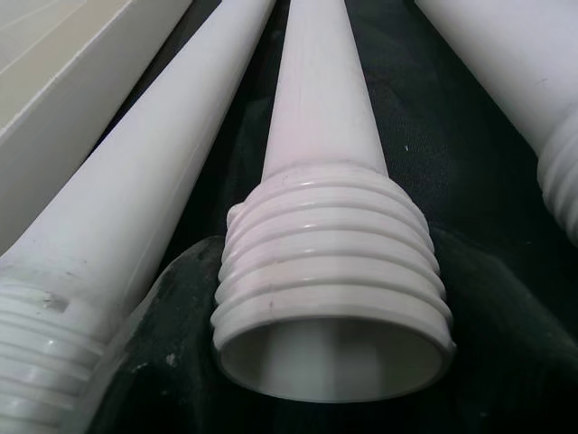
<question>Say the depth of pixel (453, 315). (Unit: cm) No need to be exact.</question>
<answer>6</answer>
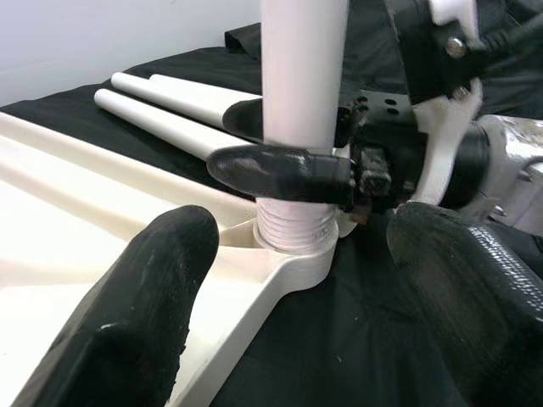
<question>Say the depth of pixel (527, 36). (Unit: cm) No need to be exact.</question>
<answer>11</answer>
